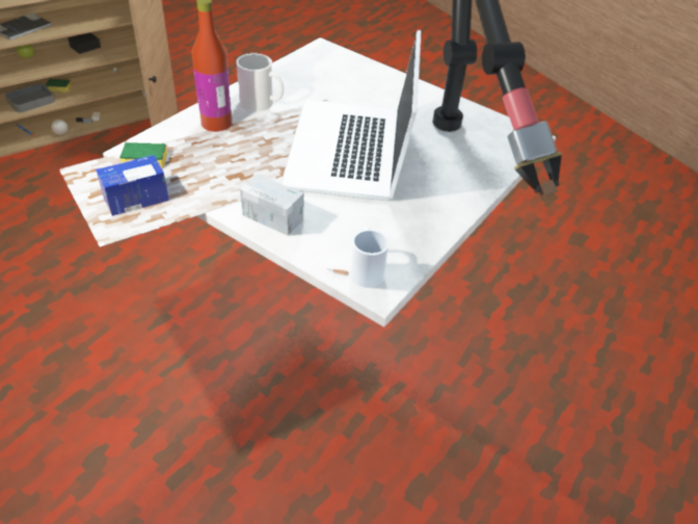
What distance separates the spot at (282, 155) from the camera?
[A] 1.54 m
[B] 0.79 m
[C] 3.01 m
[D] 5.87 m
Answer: A
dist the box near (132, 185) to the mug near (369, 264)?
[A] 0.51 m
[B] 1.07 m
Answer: A
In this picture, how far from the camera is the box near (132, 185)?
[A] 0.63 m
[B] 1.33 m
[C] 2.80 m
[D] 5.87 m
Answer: B
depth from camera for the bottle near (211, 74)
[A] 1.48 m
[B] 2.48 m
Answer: A
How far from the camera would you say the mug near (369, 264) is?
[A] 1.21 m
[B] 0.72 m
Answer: A
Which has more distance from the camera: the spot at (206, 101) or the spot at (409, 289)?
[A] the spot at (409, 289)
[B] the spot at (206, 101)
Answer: B
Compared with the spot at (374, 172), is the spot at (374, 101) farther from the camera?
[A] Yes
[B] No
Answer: A
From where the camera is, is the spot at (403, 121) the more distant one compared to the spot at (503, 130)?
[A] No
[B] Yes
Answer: A
